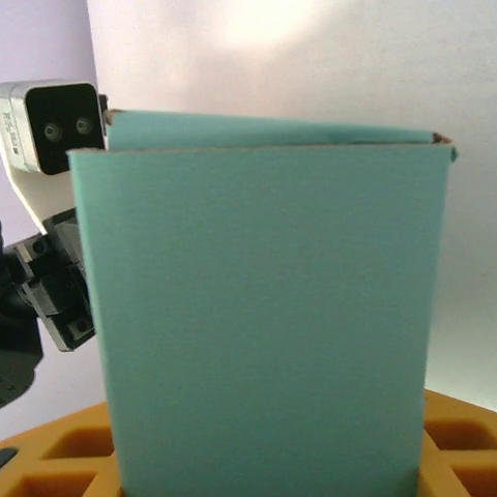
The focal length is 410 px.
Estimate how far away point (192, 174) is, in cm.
4.6
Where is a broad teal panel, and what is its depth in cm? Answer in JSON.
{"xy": [262, 311], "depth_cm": 5.1}
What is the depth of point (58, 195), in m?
0.204
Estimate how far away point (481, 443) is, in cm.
6.6
